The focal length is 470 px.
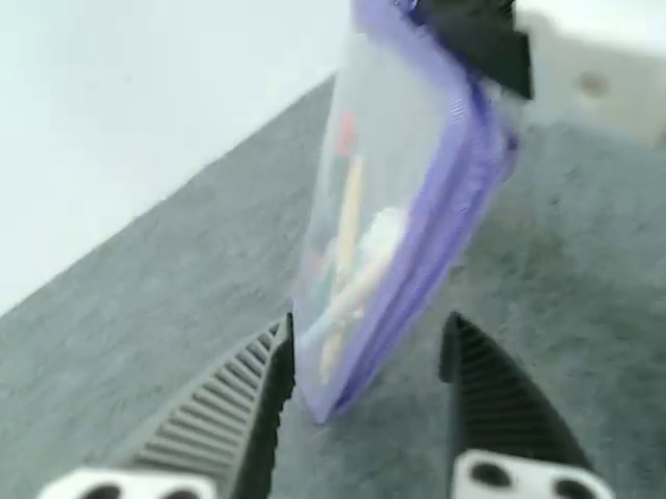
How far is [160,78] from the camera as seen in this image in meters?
0.490

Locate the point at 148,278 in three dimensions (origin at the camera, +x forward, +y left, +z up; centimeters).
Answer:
(43.4, 16.8, -2.6)

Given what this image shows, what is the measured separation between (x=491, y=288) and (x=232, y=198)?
0.939 feet

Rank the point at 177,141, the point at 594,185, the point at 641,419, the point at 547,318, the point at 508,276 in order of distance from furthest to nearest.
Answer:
the point at 177,141
the point at 594,185
the point at 508,276
the point at 547,318
the point at 641,419

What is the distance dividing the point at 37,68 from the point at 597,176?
18.80 inches

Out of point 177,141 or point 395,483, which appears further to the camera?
point 177,141

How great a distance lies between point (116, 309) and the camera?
0.413m

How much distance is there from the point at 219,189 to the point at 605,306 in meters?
0.381

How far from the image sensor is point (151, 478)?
0.238ft

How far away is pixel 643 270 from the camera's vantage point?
30.8cm

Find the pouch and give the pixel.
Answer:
[385,230]

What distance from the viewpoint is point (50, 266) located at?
18.10 inches

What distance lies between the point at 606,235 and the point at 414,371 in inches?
6.80

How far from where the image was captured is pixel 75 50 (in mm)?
422

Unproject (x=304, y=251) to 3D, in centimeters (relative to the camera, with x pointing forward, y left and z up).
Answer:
(40.8, 2.3, -0.1)

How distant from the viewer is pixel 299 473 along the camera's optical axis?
268 mm

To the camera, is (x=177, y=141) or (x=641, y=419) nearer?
(x=641, y=419)

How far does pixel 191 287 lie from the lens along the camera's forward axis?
0.409 meters
